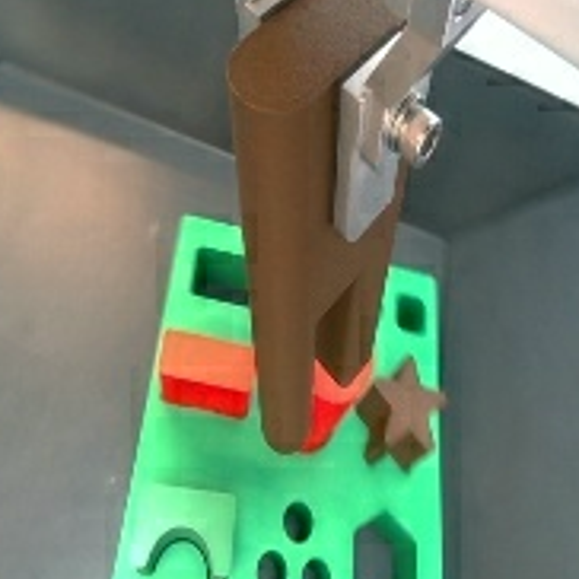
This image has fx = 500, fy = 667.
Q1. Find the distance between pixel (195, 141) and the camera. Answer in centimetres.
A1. 51.2

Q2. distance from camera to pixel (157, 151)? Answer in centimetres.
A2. 50.1

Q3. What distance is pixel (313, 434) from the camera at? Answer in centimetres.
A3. 34.2

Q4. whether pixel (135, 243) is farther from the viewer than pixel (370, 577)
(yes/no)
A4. yes

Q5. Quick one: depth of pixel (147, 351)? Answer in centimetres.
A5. 43.4

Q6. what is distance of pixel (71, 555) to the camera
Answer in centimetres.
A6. 37.5

